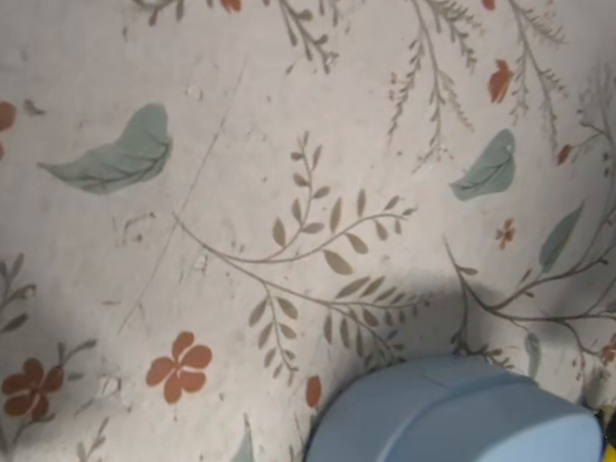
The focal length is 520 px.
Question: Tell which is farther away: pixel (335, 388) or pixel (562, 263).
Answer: pixel (562, 263)

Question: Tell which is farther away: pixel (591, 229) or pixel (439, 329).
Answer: pixel (591, 229)

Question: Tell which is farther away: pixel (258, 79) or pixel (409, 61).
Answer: pixel (409, 61)

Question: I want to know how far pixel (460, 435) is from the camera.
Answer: 144 millimeters

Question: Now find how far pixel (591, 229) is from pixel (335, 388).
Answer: 141 millimeters

